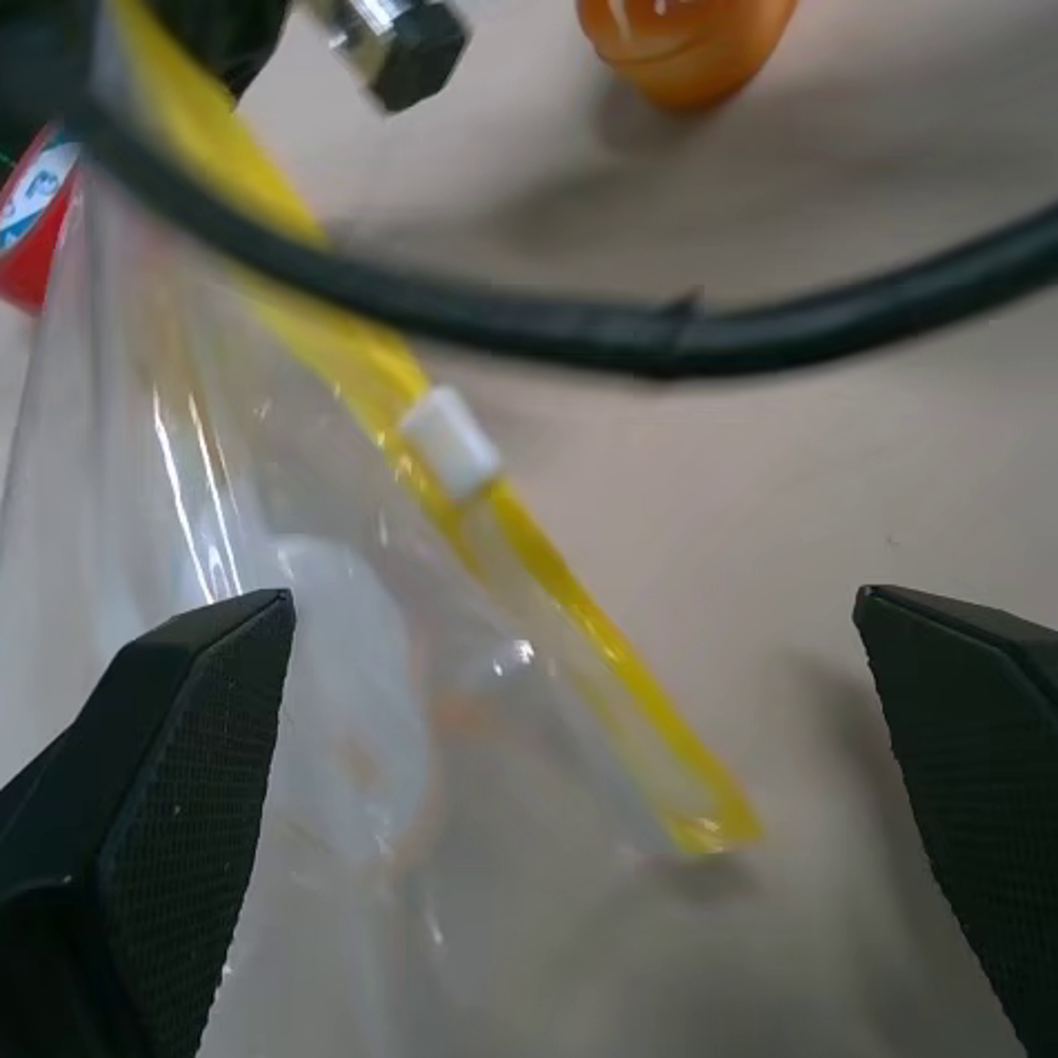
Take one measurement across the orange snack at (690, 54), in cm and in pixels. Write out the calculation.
Real size ≈ 3.5 cm
Opposite edges: (599, 54), (770, 54)
Size in the image = 770 - 599 = 171 px
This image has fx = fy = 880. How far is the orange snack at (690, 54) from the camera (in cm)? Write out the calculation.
Depth = focal length · real size / size in the image = 880 · 3.5 / 171 = 18.0 cm
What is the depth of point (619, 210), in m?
0.191
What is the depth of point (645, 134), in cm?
19.7
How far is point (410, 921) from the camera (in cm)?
14.5
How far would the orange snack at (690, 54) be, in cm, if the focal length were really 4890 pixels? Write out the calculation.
Depth = focal length · real size / size in the image = 4890 · 3.5 / 171 = 100.1 cm
